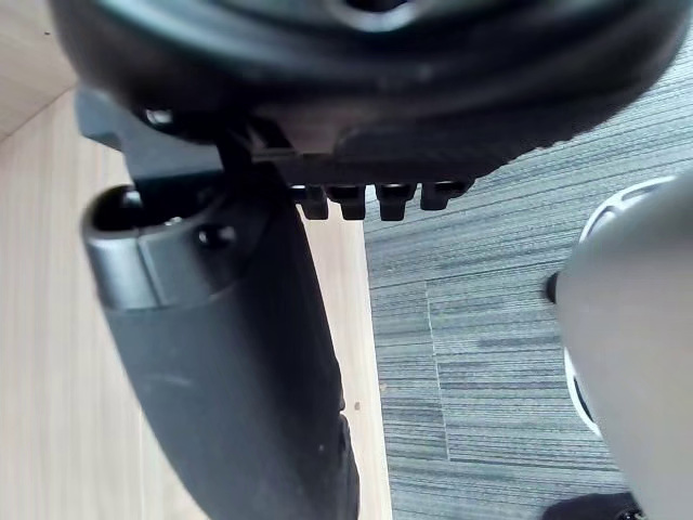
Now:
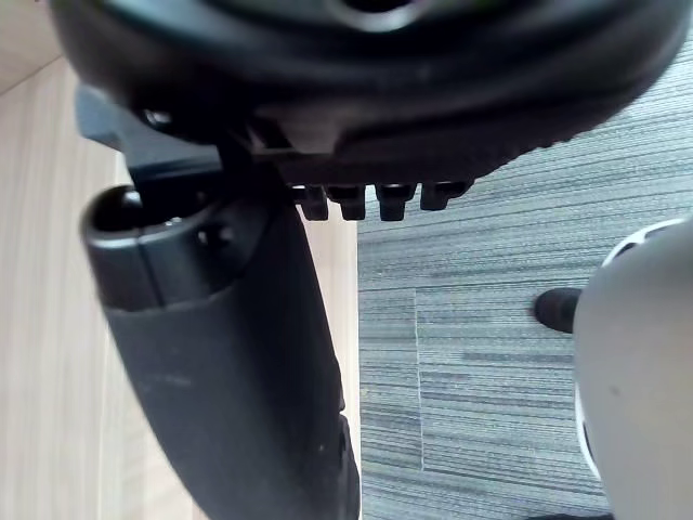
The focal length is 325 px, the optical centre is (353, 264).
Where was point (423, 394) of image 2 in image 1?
[443, 385]
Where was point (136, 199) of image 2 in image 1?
on the gripper
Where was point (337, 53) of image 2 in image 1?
on the gripper
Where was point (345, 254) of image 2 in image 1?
[354, 253]
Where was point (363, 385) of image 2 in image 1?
[382, 381]
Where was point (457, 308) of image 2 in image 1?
[469, 296]
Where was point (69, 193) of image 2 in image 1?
hidden
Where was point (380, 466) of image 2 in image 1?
[406, 460]
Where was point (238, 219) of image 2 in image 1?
on the gripper
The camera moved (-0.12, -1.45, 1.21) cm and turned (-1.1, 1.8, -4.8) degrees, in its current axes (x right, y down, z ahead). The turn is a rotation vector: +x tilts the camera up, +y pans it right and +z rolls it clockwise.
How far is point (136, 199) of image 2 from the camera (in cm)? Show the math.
Match in image 1: it moves with the camera, so can't triangulate
Depth by eye ≈ 5.6 cm
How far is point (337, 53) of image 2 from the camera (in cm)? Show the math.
Match in image 1: it moves with the camera, so can't triangulate
Depth by eye ≈ 4.2 cm
